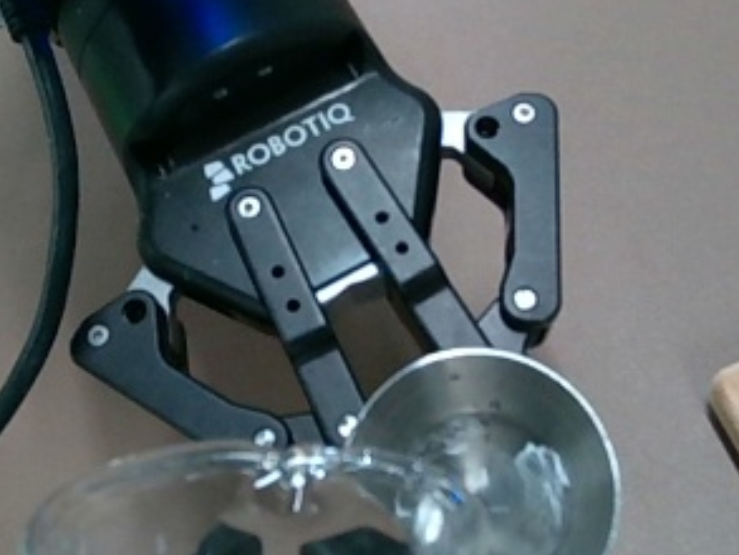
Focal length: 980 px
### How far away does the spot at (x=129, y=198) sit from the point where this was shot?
0.390 meters

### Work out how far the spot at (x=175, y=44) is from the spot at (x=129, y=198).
0.177 meters

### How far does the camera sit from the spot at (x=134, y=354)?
0.232 meters

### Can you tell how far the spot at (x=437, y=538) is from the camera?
0.135 meters

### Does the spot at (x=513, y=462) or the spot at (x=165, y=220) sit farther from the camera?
the spot at (x=165, y=220)

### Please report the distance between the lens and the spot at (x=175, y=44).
0.221 meters

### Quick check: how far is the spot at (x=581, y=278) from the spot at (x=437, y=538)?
0.207 meters

